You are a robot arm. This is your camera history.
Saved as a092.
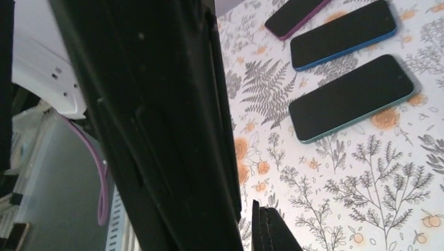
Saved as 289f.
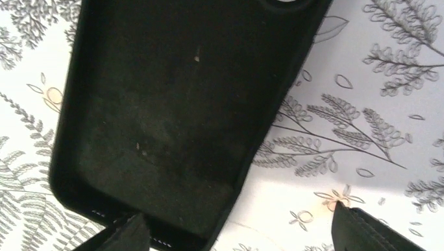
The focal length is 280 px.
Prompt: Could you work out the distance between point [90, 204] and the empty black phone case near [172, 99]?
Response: Straight line: 6.7 cm.

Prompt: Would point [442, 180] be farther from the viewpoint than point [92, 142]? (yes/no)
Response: no

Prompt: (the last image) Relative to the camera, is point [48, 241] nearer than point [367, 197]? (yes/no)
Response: no

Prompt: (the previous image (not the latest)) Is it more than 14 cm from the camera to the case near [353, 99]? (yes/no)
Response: yes

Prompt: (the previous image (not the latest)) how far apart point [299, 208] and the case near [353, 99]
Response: Close to 15.1 cm.

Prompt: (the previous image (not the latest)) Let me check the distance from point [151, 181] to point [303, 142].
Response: It comes to 32.6 cm.

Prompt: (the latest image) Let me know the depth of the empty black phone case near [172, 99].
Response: Close to 10.9 cm.

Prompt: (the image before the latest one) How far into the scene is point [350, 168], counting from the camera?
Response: Its depth is about 30.8 cm.

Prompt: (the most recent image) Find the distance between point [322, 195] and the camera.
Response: That's 11.1 cm.

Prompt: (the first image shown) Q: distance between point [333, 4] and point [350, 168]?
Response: That's roughly 28.2 cm.

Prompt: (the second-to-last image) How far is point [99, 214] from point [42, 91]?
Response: Around 26.4 cm.

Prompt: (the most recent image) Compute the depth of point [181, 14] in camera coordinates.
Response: Its depth is about 9.8 cm.

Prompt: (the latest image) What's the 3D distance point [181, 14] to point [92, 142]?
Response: Straight line: 6.8 cm.

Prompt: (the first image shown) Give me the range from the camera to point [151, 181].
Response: I'd say 5.1 cm.

